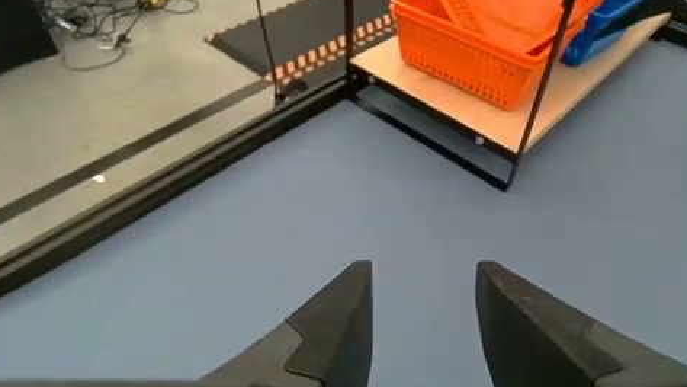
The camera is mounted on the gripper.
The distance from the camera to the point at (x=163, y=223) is 401mm.
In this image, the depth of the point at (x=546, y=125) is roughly 415mm.
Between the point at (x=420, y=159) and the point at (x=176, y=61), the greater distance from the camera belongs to the point at (x=176, y=61).
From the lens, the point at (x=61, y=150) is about 1793mm away.
